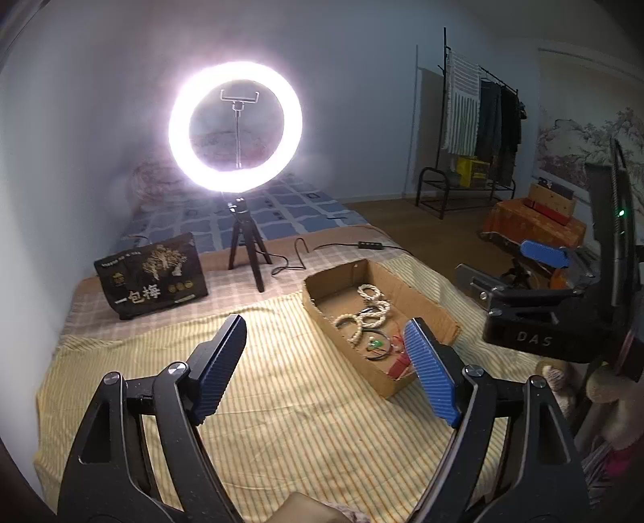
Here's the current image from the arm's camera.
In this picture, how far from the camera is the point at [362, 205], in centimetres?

About 209.0 cm from the camera.

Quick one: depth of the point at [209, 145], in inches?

Somewhere near 15.7 in.

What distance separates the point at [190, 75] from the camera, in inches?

41.9 in or so.

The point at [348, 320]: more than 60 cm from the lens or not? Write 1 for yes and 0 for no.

0

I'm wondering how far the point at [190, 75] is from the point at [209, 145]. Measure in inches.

Straight line: 49.6 in.

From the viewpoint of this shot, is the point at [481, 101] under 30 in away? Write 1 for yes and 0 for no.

0

